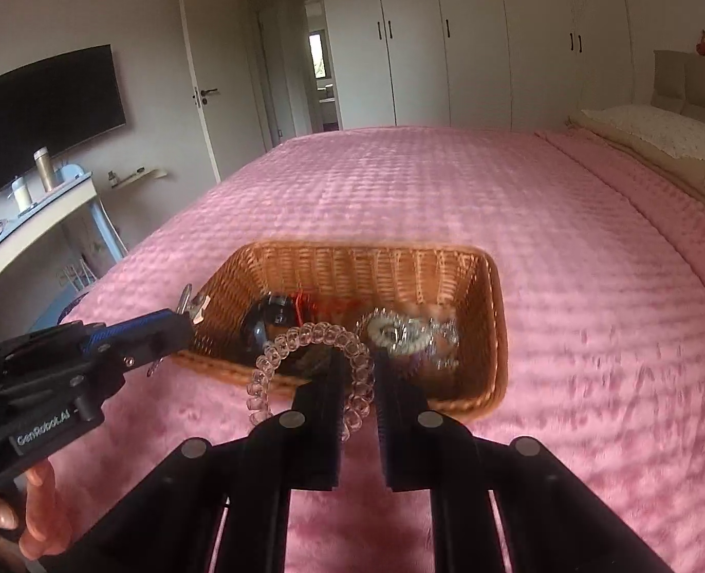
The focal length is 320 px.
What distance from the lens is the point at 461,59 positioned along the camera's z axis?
149.3cm

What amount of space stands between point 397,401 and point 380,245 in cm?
25.8

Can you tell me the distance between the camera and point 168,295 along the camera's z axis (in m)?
0.420

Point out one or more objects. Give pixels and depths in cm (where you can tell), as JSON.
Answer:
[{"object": "clear spiral hair tie", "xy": [309, 365]}, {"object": "wicker basket", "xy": [494, 308], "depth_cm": 23.8}]

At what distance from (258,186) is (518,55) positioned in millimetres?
1827

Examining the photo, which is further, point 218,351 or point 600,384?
point 218,351

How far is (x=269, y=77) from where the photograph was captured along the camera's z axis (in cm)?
321.2

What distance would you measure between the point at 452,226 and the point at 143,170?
1918mm

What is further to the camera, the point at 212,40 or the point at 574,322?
the point at 212,40

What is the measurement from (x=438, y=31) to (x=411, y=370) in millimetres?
2034

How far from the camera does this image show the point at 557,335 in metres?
0.274

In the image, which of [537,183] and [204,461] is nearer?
[204,461]

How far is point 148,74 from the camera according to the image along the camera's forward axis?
4.462 ft

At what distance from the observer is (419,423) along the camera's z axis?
0.262 feet

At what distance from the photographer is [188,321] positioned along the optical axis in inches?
5.71

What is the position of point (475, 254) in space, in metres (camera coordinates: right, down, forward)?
(0.122, -0.032, 0.300)

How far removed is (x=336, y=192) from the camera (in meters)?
0.638

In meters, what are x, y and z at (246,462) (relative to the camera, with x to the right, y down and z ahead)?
(-0.025, 0.041, 0.063)
